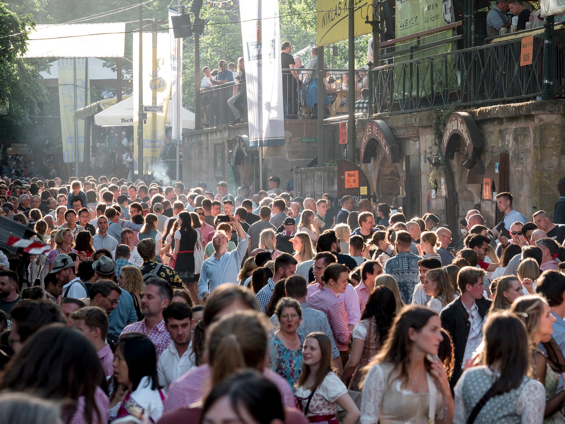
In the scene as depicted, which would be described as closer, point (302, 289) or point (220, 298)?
point (220, 298)

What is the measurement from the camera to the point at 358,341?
21.3ft

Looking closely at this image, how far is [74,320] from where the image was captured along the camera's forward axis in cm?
584

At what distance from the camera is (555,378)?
16.3ft

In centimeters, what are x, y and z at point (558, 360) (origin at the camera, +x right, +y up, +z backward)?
(166, -90, -521)

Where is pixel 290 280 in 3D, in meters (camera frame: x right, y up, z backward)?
(0.06, -0.54, -6.94)

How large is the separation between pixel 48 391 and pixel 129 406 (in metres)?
1.02

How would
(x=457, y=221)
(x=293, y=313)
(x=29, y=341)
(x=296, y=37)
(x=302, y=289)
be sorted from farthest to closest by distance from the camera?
1. (x=296, y=37)
2. (x=457, y=221)
3. (x=302, y=289)
4. (x=293, y=313)
5. (x=29, y=341)

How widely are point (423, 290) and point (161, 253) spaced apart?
563cm

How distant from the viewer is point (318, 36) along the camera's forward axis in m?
21.7

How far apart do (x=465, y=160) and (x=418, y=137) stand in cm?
217

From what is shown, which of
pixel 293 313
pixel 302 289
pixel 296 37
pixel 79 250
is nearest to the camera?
pixel 293 313

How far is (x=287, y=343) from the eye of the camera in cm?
586

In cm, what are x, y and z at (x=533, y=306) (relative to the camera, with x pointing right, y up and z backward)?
(144, -54, -495)

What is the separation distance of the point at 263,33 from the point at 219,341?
50.6ft

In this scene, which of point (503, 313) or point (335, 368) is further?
point (335, 368)

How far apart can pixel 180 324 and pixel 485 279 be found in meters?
4.36

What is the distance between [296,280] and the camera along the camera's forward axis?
6919 millimetres

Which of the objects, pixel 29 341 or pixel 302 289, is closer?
pixel 29 341

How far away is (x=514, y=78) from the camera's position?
1462cm

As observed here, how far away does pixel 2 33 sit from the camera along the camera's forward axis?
1998 cm

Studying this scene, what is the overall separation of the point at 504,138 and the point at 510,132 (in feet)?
0.81

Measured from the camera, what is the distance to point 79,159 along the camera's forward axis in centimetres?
3988
